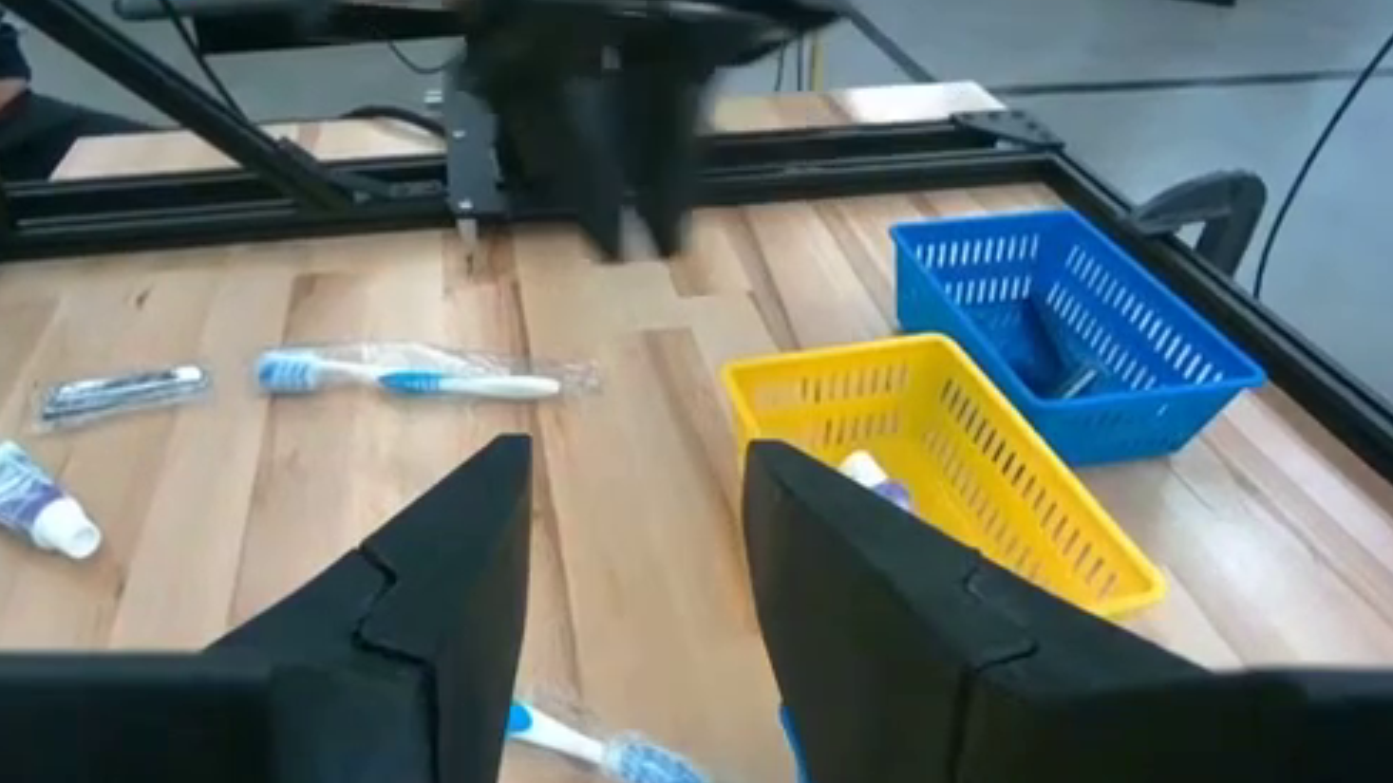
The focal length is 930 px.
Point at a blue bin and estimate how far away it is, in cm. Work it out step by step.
Pixel: (1106, 360)
Edge pixels: (930, 223), (1192, 434)
Span in the image = sqrt((1192 - 930)^2 + (434 - 223)^2) = 336 px
Physical span ≈ 16.3 cm
Distance from the camera = focal length * physical span / span in the image = 930 * 16.3 / 336 = 45.1 cm
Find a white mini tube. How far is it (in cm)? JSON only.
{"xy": [4, 488], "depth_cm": 41.5}
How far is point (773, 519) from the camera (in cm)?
9.4
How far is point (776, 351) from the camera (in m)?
0.509
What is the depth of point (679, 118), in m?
0.291
